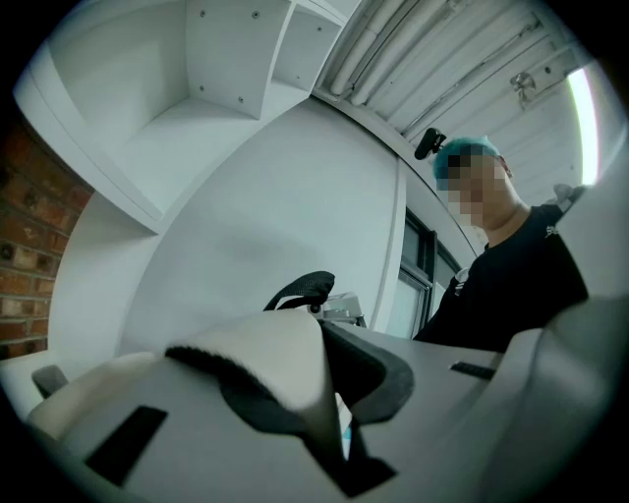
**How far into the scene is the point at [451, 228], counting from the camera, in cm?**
Roughly 146.6 centimeters.

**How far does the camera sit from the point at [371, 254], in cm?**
Roughly 75.0 centimeters.

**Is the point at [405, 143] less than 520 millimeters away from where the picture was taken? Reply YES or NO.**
NO.

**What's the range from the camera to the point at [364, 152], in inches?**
Roughly 37.7 inches.

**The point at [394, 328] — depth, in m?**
Roughly 1.116 meters.

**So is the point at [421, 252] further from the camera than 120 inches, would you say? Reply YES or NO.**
NO.

